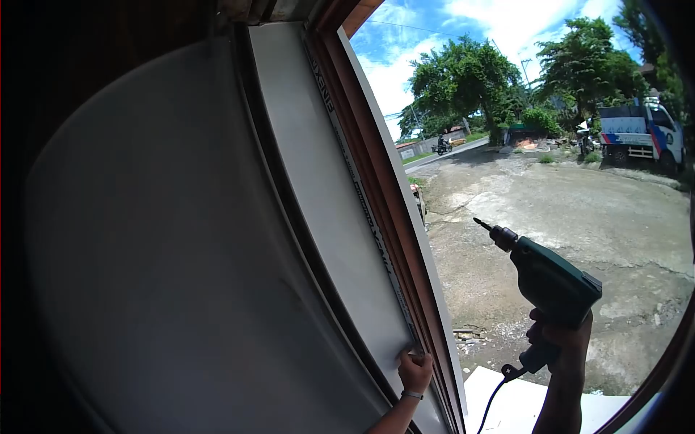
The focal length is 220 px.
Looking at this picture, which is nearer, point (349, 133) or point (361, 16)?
point (349, 133)

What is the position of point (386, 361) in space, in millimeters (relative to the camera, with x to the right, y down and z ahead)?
(45, 364, 459)

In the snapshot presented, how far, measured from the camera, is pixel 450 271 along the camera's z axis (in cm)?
301.0

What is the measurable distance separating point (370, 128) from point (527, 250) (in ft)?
1.147

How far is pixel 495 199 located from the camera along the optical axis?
491.5cm

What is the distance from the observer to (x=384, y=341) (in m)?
0.461

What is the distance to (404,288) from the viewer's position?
1.471ft

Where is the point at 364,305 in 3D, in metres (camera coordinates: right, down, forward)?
(-0.007, 0.196, 0.445)

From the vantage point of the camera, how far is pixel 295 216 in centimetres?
35.0

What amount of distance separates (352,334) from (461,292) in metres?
2.528

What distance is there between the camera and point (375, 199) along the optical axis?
0.424m

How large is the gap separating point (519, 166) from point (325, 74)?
302.03 inches

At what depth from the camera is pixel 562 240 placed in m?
2.339

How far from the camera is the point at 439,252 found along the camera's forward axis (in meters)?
3.664

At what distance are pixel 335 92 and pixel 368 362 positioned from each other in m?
0.554

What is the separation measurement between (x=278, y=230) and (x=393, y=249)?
22.1 centimetres

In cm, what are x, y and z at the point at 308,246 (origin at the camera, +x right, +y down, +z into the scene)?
(-9.9, 5.4, 35.8)

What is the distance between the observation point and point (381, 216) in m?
0.429

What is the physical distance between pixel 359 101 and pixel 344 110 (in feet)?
0.138
